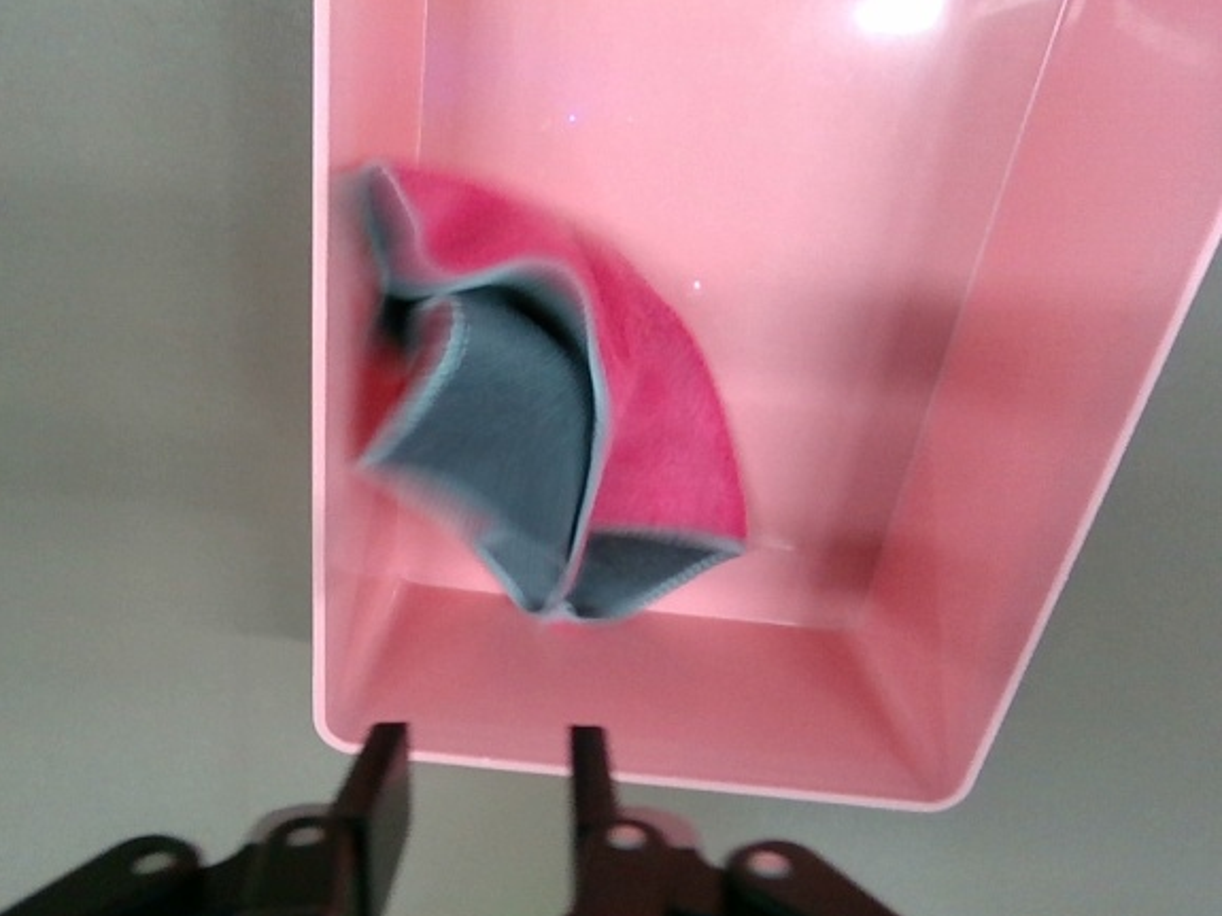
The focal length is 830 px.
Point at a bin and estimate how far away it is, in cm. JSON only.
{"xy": [1053, 387], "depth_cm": 26.0}
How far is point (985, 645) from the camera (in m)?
0.28
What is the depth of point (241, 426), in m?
0.35
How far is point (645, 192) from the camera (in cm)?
30.5
